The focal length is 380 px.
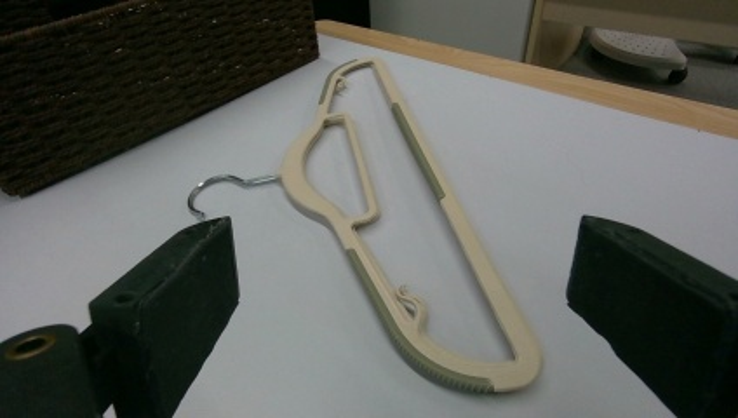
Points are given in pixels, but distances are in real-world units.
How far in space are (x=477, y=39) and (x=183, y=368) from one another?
163.4 centimetres

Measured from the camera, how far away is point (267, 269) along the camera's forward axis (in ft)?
0.860

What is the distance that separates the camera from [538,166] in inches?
12.27

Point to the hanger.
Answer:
[392, 216]

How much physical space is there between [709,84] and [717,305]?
1978mm

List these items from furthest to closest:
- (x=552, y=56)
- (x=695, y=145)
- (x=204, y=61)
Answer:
1. (x=552, y=56)
2. (x=204, y=61)
3. (x=695, y=145)

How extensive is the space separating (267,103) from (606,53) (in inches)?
66.65

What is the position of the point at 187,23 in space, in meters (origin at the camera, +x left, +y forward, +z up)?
(0.184, 0.381, 0.188)

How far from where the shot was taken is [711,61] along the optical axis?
5.236 ft

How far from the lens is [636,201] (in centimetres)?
27.3

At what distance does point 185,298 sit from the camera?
2.82 inches

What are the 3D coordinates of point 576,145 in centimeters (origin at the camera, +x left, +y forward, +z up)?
(-18.1, 32.7, 5.5)

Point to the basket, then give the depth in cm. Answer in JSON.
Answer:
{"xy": [157, 79], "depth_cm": 38.4}

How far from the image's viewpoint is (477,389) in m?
0.188

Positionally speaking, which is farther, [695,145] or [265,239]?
[695,145]

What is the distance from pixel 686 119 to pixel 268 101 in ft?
1.436

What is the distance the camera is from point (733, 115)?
368 millimetres

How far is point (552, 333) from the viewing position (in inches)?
8.21

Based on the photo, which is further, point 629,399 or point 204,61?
point 204,61
